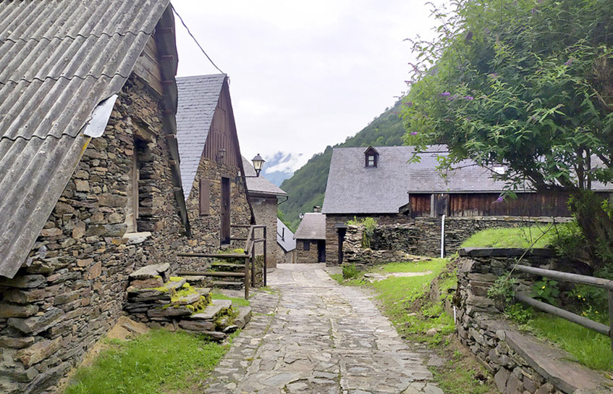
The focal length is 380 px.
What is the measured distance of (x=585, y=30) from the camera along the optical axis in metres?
3.95

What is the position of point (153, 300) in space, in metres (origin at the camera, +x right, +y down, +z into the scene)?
(-2.43, 1.65, 5.99)

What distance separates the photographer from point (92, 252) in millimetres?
4945

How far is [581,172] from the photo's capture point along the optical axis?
447cm

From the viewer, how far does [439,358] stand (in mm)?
5266

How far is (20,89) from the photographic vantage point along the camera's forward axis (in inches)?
182

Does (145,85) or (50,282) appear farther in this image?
(145,85)

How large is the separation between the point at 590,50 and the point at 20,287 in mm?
6326

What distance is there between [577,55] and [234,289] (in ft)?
29.9

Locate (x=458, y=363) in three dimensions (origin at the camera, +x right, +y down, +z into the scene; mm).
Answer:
(1989, 2184, 4930)

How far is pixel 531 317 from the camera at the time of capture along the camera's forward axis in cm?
442

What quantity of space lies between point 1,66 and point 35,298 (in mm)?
3228

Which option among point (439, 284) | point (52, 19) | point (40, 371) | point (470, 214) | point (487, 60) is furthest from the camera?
point (470, 214)

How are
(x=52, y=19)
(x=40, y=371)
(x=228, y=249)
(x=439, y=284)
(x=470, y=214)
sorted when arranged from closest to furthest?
(x=40, y=371), (x=52, y=19), (x=439, y=284), (x=228, y=249), (x=470, y=214)

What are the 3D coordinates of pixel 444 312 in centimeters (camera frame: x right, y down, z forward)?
(246, 207, 675)

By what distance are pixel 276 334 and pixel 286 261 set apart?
30.8 m

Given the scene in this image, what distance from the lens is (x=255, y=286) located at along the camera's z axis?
447 inches

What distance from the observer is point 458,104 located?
475 centimetres

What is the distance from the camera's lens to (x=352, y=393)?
4191 millimetres

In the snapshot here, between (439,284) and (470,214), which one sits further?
(470,214)

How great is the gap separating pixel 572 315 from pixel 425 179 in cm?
1795

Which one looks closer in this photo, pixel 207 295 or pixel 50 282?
pixel 50 282

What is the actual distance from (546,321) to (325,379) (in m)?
2.62
